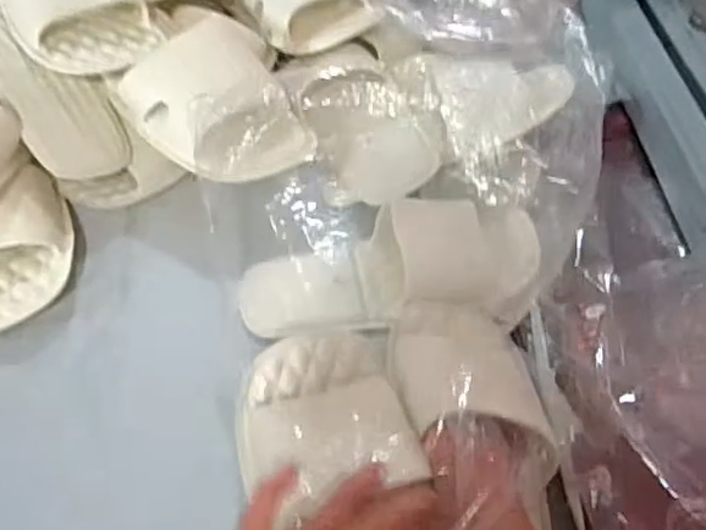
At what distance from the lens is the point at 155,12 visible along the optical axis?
0.701m

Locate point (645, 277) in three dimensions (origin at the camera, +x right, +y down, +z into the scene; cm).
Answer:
(23.8, 1.0, 56.3)

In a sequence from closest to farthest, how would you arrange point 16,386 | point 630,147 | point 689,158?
point 16,386 → point 689,158 → point 630,147

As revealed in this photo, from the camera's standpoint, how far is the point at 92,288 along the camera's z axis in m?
0.577

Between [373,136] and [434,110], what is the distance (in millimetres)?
62

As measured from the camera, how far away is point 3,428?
0.504m

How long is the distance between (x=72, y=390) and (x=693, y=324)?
0.472 metres

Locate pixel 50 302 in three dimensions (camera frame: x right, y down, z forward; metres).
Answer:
(-0.223, 0.028, 0.549)

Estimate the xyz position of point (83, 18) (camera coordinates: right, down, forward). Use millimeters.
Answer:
(-237, -219, 659)

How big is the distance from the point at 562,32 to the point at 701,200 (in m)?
0.341

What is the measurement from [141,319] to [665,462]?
38.9 centimetres

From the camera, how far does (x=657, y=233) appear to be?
627 mm

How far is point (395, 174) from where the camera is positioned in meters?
0.622

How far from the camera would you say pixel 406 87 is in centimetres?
66.3

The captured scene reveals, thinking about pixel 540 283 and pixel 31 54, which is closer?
pixel 540 283

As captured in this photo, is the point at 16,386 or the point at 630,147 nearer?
the point at 16,386

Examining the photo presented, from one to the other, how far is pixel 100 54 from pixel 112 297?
218 millimetres

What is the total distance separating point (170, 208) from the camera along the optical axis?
0.638 m

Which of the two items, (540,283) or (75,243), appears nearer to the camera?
(540,283)

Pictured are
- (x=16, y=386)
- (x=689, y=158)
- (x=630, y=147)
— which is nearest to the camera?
(x=16, y=386)

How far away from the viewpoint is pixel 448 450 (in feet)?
1.246

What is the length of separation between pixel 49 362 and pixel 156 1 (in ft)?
1.188

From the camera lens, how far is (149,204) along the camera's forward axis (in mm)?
641
